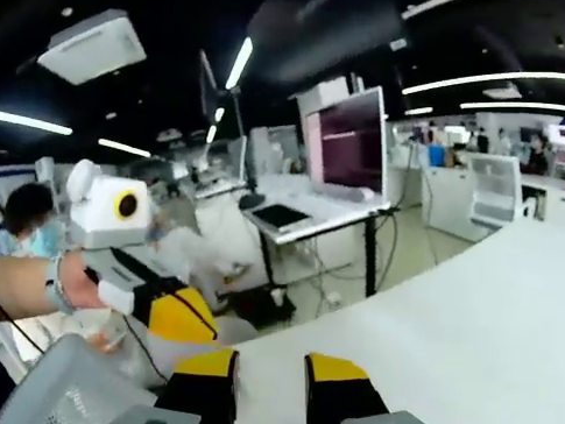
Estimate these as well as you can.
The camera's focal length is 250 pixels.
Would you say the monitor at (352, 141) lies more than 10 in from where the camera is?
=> yes
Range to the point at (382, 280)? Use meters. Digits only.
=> 1.783
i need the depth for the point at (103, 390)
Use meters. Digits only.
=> 0.129
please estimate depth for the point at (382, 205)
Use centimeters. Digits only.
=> 47.7
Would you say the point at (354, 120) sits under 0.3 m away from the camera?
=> no
